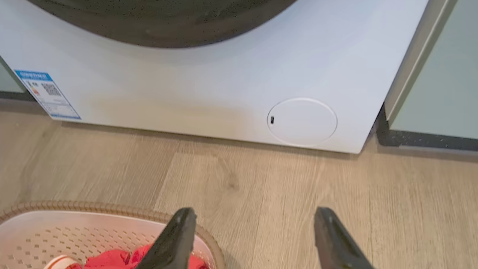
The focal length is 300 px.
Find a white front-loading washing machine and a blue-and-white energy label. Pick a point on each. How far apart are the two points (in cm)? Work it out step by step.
White front-loading washing machine: pixel (204, 96), depth ≈ 45.3 cm
Blue-and-white energy label: pixel (48, 94), depth ≈ 51.3 cm
Difference in the image plane ≈ 28.6 cm
Depth difference = 51.3 − 45.3 = 6.0 cm
Total distance = √(difference in the image plane² + depth difference²) = √(28.6² + 6.0²) = 29.2 cm
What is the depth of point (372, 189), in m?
0.515
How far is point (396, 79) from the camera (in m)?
0.399
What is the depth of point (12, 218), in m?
0.325
